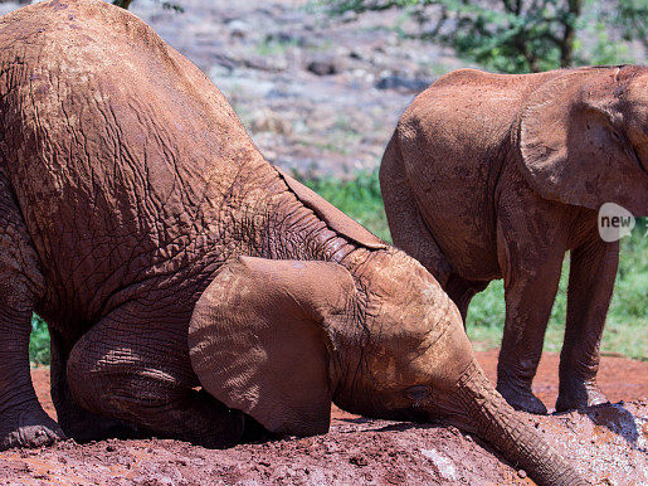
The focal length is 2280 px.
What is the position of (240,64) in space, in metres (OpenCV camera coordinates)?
(-1.59, -3.40, 43.61)

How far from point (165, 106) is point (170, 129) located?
0.16m

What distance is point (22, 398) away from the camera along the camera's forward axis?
11.5m

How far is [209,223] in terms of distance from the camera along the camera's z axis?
1164cm

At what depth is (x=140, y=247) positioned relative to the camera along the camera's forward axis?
11555 mm

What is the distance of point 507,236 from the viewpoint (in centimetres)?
1361

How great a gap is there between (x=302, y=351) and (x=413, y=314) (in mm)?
592

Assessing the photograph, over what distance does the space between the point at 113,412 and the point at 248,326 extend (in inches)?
37.4

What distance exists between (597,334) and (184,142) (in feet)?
12.1

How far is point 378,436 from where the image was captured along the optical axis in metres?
11.2

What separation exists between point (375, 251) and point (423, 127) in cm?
343

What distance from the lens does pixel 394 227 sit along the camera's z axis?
50.0 feet

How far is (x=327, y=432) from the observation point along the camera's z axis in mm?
11707

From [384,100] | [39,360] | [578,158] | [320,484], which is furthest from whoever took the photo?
[384,100]

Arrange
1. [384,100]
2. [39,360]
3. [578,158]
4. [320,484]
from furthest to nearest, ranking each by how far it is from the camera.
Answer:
[384,100] → [39,360] → [578,158] → [320,484]

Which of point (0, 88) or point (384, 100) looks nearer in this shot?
point (0, 88)

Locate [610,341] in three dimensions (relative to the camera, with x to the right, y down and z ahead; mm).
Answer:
(2884, 993, 22906)

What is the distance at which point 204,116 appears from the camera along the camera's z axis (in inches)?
476

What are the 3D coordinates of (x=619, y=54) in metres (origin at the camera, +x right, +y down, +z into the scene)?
(4.53, -2.88, 34.88)

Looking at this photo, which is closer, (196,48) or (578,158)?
(578,158)

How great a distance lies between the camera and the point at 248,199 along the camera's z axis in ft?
38.7

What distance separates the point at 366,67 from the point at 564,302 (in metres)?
21.2

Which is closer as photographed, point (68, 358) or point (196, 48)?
point (68, 358)
